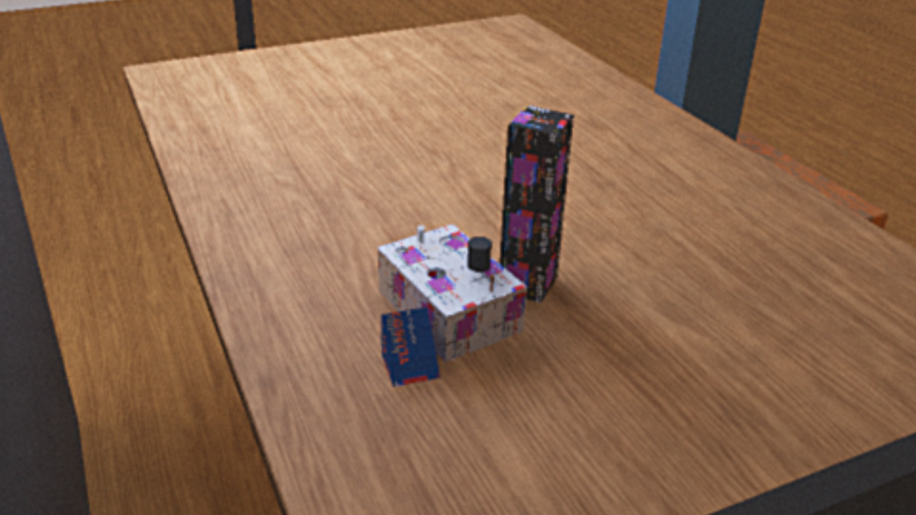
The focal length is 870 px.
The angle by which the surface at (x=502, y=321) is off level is 90 deg.
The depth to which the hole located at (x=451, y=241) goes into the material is 0.5 cm.
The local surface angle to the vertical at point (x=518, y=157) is 0 deg.
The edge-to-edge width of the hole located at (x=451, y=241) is 3.2 cm.
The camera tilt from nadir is 56 deg.
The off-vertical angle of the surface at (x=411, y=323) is 43 deg.
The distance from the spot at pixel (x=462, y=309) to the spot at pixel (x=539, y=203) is 16.0 cm.
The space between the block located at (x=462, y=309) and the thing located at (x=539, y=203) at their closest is 2.1 cm.
